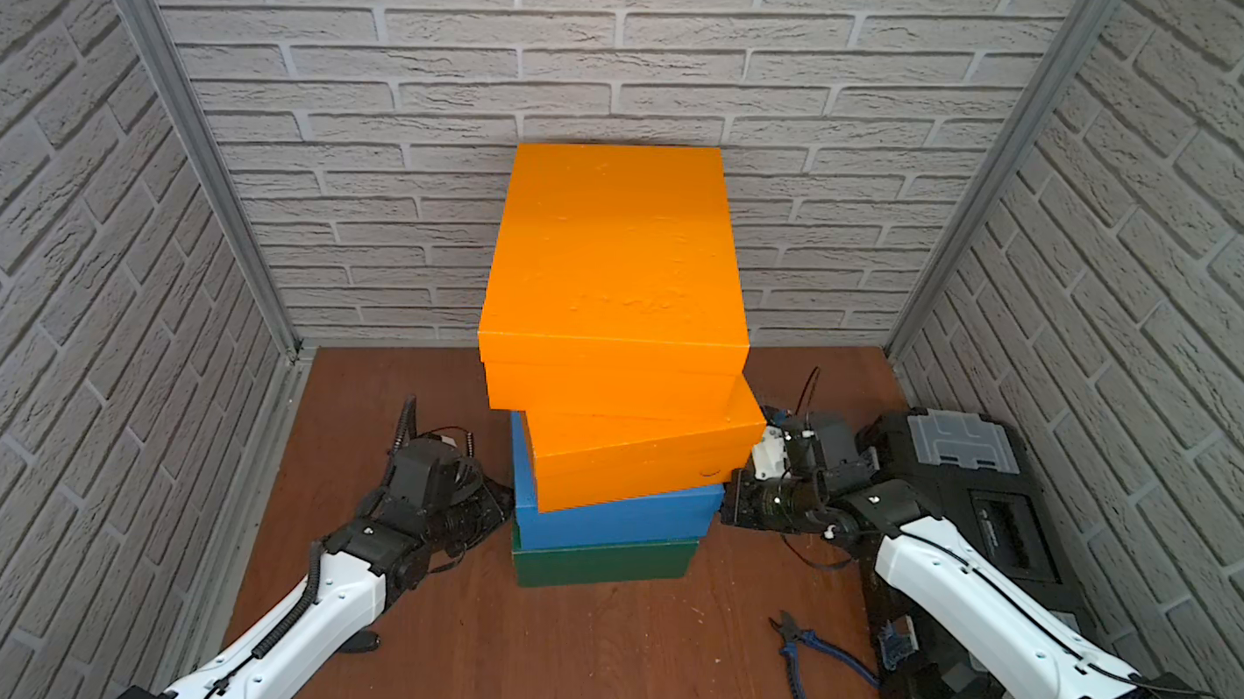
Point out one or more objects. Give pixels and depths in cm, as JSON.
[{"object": "blue handled pliers", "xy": [792, 635], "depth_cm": 87.2}]
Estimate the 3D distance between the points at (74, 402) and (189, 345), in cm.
24.9
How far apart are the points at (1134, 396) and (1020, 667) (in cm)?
48.5
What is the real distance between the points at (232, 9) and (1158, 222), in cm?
114.0
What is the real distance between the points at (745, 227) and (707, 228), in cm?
43.7
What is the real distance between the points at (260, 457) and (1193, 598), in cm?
128.1
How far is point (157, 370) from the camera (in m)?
0.863
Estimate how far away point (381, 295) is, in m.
1.186
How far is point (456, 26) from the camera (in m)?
0.830
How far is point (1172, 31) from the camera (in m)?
0.704
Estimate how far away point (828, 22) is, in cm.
82.6
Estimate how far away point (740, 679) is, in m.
0.848
